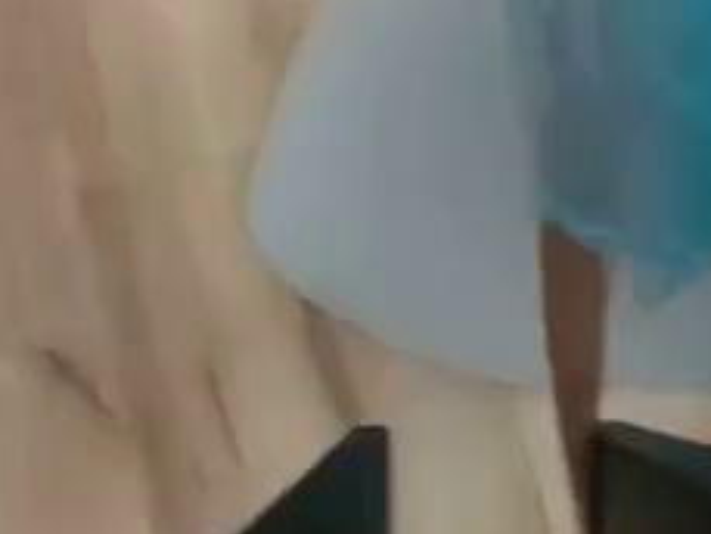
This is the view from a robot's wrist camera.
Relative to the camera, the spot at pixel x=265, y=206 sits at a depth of 33 cm.
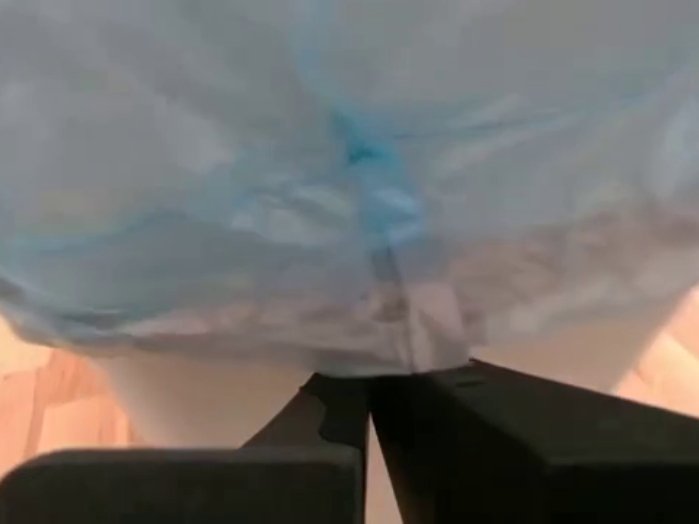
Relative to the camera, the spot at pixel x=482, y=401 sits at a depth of 6 cm.
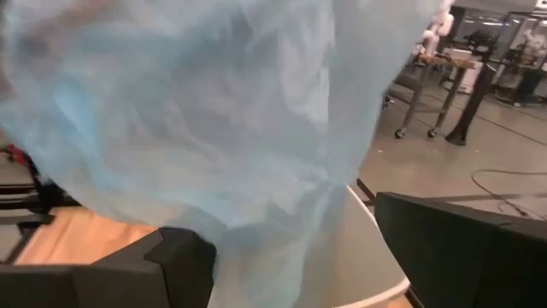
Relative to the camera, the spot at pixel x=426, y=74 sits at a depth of 324 cm.
